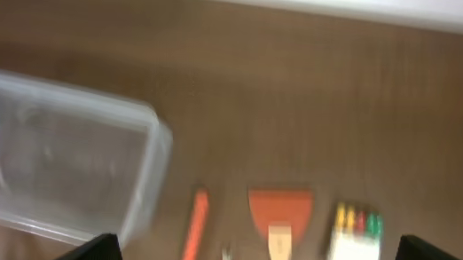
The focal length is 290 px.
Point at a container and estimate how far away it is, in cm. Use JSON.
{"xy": [74, 142], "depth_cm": 48.8}
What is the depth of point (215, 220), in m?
0.451
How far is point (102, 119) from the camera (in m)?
0.492
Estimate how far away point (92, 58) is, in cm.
51.5
